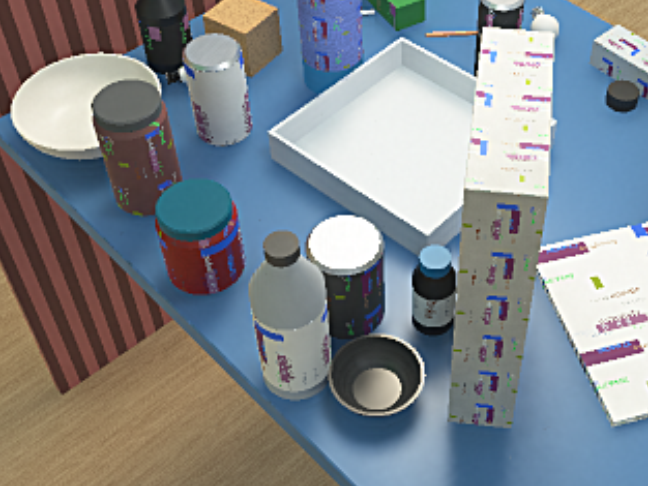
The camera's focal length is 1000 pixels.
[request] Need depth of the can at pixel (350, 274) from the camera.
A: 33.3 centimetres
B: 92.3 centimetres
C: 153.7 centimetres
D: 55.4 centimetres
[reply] B
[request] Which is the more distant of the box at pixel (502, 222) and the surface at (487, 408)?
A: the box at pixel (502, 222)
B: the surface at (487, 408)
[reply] B
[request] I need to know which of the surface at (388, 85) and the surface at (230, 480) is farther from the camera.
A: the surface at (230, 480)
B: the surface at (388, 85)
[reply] A
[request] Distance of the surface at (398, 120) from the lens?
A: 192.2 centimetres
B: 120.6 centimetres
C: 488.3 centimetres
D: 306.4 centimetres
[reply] B
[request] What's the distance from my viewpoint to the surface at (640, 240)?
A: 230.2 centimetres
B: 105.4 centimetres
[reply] B
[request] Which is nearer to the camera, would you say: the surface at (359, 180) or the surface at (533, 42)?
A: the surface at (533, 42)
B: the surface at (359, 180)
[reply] A
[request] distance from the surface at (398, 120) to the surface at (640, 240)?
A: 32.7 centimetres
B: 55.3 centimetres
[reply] A
